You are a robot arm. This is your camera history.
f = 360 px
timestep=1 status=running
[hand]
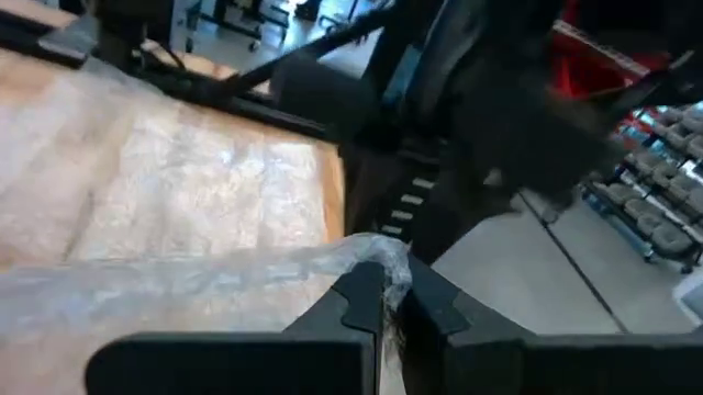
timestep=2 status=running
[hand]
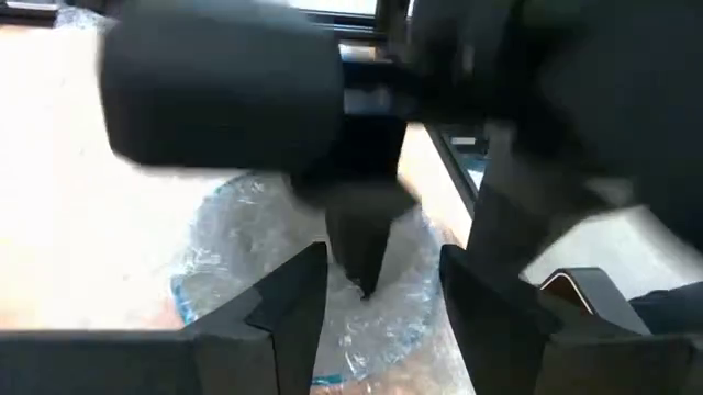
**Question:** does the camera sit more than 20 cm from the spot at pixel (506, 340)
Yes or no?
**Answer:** No

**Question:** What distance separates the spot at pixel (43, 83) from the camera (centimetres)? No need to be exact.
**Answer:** 27 cm

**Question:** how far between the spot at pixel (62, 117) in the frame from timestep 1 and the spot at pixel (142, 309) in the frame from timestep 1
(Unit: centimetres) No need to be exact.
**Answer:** 27 cm

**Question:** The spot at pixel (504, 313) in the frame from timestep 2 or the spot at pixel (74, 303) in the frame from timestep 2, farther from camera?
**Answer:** The spot at pixel (74, 303) in the frame from timestep 2

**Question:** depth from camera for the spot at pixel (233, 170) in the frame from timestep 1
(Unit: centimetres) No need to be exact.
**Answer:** 43 cm

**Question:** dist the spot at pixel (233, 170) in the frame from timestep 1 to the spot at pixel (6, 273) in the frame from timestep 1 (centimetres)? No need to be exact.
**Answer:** 23 cm

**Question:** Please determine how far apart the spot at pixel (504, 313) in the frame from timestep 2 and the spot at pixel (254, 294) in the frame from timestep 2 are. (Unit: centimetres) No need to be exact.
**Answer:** 5 cm

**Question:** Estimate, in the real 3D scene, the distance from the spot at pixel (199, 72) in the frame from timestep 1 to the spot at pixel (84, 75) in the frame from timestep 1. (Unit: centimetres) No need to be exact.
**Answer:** 15 cm

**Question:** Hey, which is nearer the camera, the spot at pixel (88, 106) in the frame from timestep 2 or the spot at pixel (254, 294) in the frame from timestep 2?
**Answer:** The spot at pixel (254, 294) in the frame from timestep 2

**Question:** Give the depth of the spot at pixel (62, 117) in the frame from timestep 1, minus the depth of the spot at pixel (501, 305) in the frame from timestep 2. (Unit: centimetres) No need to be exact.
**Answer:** 31 cm

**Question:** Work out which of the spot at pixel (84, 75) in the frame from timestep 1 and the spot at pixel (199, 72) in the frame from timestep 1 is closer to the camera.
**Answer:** The spot at pixel (84, 75) in the frame from timestep 1

